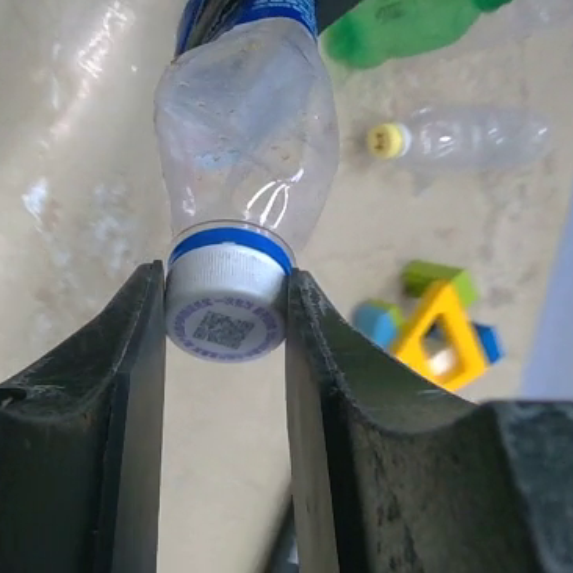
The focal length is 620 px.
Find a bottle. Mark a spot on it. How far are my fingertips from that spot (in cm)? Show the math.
Where the fingertips would meet: pixel (227, 284), depth ≈ 14.9 cm
Bottle: pixel (445, 138), depth ≈ 53.0 cm
Ahead = object depth - fingertip depth = 53.0 - 14.9 = 38.1 cm
Right of the fingertips ≈ 18.4 cm
Down from the fingertips ≈ -7.9 cm
Total distance = √(ahead² + right² + down²) = √(38.1² + 18.4² + (-7.9)²) = 43.0 cm
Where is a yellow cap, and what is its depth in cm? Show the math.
Pixel: (385, 138)
Edge pixels: (368, 147), (405, 135)
Apparent size = √((405 - 368)² + (147 - 135)²) = 39 px
Physical size ≈ 3.2 cm
Distance = focal length · physical size / apparent size = 620 · 3.2 / 39 = 50.9 cm
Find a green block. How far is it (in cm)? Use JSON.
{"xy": [420, 274], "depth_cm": 55.9}
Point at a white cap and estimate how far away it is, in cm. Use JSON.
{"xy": [226, 290], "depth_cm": 13.6}
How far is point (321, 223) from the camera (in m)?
0.53
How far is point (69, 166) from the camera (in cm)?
40.8
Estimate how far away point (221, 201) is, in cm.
14.8
